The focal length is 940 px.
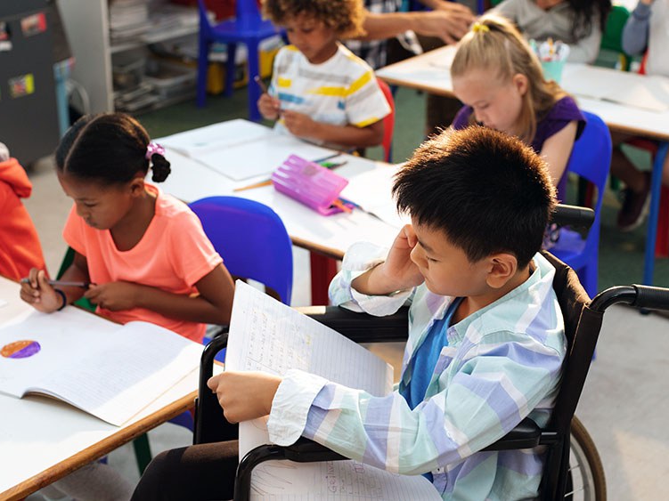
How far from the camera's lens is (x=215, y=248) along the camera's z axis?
211 cm

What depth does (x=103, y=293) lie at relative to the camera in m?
1.93

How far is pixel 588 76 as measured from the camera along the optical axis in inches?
140

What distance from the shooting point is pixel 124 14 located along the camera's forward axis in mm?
4790

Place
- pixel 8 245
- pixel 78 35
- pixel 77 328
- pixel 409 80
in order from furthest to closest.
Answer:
pixel 78 35, pixel 409 80, pixel 8 245, pixel 77 328

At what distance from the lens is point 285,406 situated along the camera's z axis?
125 cm

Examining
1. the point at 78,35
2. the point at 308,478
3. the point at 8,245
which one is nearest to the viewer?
the point at 308,478

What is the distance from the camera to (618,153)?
3638 millimetres

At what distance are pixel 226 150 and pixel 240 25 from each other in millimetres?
2324

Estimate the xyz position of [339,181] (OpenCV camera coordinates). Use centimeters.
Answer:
(1, -17, 239)

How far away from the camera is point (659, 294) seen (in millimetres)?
1239

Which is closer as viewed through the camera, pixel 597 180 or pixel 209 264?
pixel 209 264

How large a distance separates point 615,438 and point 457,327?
1.29m

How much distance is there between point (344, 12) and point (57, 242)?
4.80ft

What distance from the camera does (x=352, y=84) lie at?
2853mm

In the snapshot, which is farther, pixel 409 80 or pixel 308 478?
pixel 409 80

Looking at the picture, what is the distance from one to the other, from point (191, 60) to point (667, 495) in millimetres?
3743

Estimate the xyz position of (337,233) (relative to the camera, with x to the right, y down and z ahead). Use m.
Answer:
(0.01, -0.04, 2.26)

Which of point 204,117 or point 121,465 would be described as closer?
point 121,465

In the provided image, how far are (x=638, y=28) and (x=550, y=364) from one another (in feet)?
8.98

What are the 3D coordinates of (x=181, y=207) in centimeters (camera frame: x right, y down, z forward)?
(-32, -9, 197)

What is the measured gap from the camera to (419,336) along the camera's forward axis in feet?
4.92

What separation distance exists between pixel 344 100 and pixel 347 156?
238 mm
